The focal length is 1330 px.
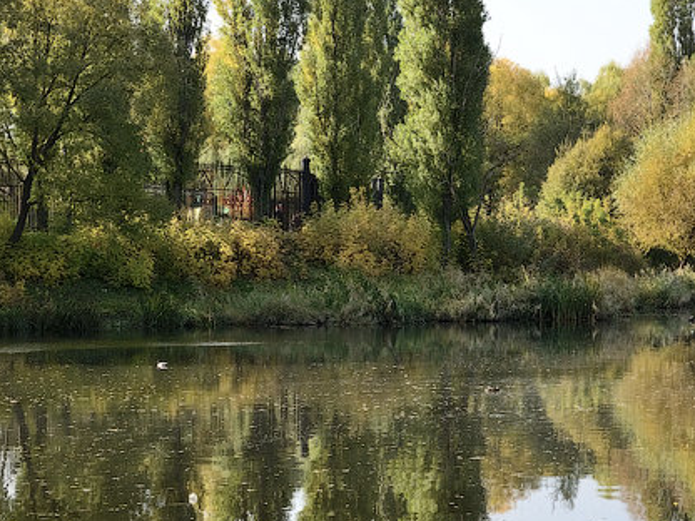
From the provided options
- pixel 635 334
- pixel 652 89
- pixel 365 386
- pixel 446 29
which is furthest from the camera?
pixel 652 89

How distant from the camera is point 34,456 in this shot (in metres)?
12.5

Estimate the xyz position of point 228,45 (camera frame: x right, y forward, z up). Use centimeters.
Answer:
(-306, 3510, 556)

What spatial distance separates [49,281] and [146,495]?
18401 millimetres

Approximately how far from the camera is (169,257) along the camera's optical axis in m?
30.4

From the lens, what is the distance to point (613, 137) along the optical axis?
53.6 metres

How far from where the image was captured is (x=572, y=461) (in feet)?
40.1

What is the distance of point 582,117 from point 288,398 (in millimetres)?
49931

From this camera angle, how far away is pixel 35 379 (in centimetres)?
1848

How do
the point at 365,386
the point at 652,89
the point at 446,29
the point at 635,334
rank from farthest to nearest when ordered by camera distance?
1. the point at 652,89
2. the point at 446,29
3. the point at 635,334
4. the point at 365,386

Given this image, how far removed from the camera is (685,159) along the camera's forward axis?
147ft

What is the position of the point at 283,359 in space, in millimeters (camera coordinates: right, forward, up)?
(-1031, 21898, -1619)

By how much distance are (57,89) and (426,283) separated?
31.0ft

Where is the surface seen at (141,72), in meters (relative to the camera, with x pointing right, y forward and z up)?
(-4.54, 30.34, 4.18)

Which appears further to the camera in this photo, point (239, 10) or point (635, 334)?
point (239, 10)

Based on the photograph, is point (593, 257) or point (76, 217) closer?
point (76, 217)

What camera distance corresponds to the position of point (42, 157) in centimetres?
3007

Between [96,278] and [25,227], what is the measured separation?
3.21m

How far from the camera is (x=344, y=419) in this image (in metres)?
14.9

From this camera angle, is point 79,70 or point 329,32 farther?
point 329,32

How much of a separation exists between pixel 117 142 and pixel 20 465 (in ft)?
60.8

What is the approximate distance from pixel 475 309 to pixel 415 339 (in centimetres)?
544

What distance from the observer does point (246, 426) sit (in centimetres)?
1438
